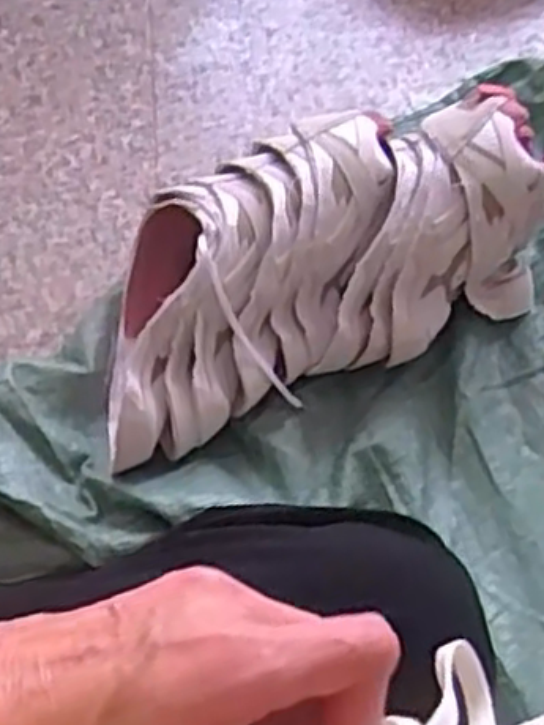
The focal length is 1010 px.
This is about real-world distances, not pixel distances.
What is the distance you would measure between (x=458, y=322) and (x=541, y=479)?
164mm

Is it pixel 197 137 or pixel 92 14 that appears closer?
pixel 197 137

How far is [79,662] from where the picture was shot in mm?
268

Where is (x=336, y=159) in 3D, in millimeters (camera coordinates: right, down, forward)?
(55, -171, 857)

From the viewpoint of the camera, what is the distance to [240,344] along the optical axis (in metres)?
0.82

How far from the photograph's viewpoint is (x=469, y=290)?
0.92 metres

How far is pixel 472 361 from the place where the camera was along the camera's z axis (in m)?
0.91

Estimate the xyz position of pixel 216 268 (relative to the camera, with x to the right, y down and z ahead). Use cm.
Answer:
(-4.4, -7.4, 80.2)

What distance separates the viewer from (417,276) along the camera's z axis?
0.85 meters

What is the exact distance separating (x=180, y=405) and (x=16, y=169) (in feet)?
1.29

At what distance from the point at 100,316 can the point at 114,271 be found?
8.3 centimetres

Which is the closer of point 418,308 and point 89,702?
point 89,702

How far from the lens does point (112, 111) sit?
1121mm

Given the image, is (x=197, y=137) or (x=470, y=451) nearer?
(x=470, y=451)

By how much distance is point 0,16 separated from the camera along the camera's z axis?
4.093 feet

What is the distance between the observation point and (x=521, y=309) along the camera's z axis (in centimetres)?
95.0

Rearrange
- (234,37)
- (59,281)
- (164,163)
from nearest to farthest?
1. (59,281)
2. (164,163)
3. (234,37)

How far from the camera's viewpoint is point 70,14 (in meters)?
1.25

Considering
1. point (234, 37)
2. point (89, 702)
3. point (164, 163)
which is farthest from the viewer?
point (234, 37)

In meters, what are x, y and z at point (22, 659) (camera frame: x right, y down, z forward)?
(-0.067, 0.080, 0.272)

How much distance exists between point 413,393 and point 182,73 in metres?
0.50

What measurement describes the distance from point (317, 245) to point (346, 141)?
0.10m

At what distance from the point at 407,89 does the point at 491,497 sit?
52.8cm
